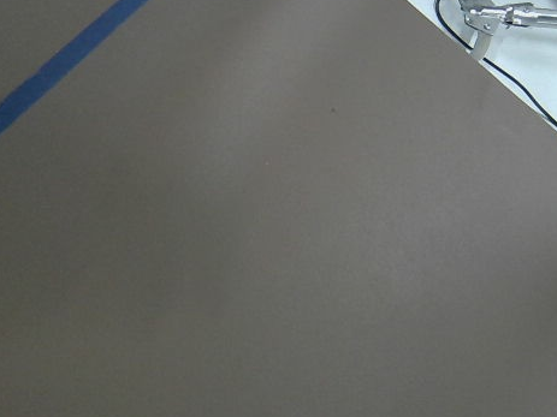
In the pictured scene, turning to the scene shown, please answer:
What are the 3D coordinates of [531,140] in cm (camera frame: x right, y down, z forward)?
(17.4, -4.7, 38.3)

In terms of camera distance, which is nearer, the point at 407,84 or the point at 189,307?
the point at 189,307

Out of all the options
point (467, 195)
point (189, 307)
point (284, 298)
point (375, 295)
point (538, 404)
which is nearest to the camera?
point (189, 307)

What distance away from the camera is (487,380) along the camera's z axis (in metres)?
0.302

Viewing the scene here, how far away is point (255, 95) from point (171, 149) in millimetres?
59

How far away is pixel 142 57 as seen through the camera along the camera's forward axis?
0.279 m

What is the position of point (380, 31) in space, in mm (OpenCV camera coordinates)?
(66, -113, 356)

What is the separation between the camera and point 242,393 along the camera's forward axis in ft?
0.805

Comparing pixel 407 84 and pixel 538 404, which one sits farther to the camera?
pixel 407 84

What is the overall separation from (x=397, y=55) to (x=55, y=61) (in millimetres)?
206

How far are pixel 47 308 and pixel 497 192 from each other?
268mm

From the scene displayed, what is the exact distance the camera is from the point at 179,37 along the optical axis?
29.2 centimetres

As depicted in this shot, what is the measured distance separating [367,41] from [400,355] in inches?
7.49

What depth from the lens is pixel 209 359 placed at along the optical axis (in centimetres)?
24.4

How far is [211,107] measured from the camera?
28.6cm

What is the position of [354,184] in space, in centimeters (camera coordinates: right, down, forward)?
(4.2, -1.3, 30.8)

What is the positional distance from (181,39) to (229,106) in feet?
0.143

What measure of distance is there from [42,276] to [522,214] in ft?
0.928

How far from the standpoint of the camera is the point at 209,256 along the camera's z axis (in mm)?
260

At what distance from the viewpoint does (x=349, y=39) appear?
0.343 m

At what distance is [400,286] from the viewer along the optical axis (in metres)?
0.299

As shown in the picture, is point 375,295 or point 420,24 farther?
point 420,24

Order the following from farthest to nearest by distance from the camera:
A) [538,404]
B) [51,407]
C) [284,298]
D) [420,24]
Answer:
[420,24]
[538,404]
[284,298]
[51,407]
